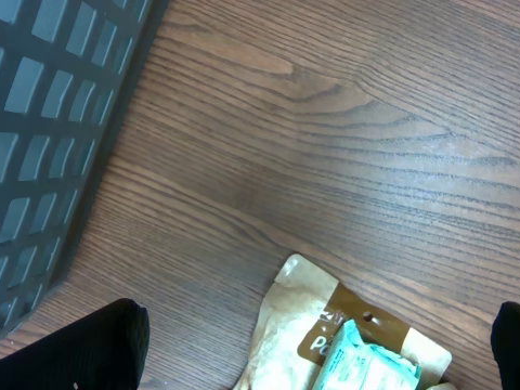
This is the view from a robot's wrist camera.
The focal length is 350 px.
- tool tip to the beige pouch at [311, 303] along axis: 13.3 centimeters
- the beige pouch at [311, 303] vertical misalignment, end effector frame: down: 11.9 centimeters
